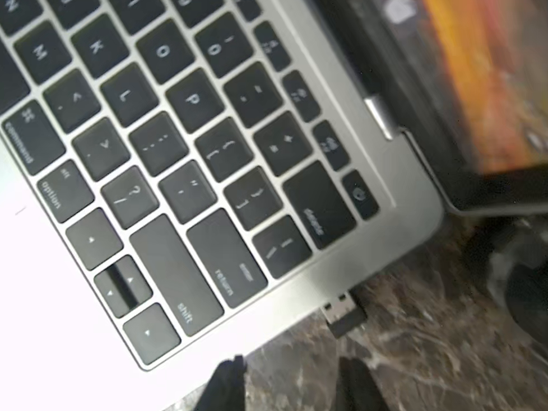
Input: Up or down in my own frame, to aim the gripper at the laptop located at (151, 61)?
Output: It's up.
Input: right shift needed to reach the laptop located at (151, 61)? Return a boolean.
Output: false
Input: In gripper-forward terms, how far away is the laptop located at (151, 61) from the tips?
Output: 2.8in ahead.
